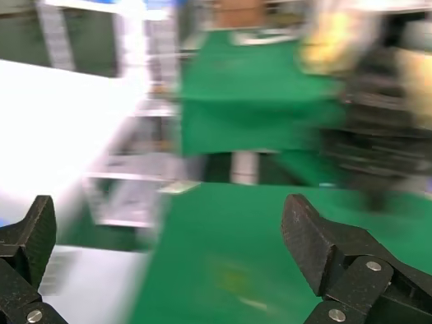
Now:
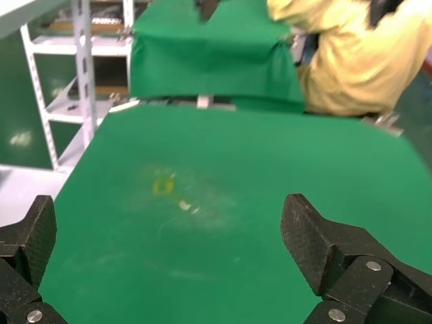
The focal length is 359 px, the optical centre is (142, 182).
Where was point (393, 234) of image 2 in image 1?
out of view
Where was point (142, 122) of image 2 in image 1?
[210, 205]
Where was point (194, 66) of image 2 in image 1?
[240, 125]
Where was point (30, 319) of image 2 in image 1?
on the gripper
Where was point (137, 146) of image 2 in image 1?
[211, 233]
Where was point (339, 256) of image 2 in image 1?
on the gripper
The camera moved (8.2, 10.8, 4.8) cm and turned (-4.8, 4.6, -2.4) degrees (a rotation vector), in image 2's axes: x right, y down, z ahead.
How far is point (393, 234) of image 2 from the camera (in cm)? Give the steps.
Match in image 1: out of view, so can't triangulate
Depth by eye ≈ 48.8 cm
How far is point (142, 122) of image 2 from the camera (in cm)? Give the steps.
Match in image 1: (210, 205)
Lens distortion: small
Corrected for the turn = (210, 205) rotated by (4.8, -4.6, 2.4) degrees = (180, 177)
Disparity in y = 177 − 122 = 55 px
Pixels from centre = 177 − 182 = -5 px
Depth = (focal length × move down − pixels from centre × move ahead) / disparity = (359 × 10.8 − (-5) × 4.8) / 55 = (3877.2 − (-24)) / 55 = 3901.2 / 55 = 70.9 cm
